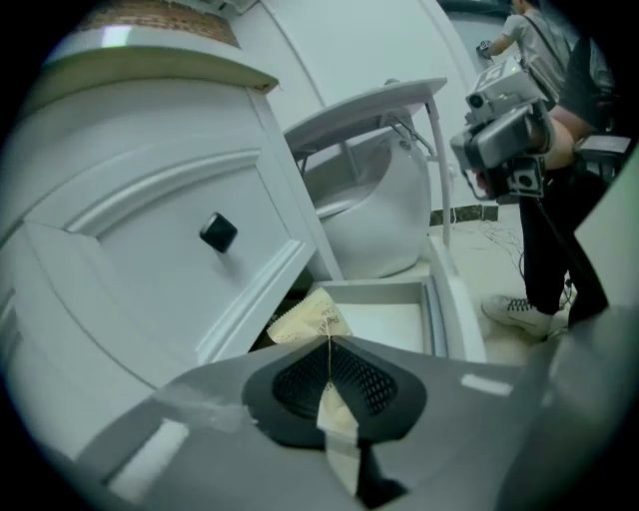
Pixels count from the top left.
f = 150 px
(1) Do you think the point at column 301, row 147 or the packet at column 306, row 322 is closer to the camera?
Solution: The packet at column 306, row 322.
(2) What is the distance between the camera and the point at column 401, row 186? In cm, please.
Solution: Approx. 48.7 cm.
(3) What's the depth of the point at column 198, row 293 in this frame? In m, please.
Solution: Approx. 0.108 m.
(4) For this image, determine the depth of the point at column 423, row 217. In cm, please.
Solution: Approx. 54.7 cm.
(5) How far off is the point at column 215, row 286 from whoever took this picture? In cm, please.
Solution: Approx. 12.3 cm.
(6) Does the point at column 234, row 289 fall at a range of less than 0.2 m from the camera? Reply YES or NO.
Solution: YES.
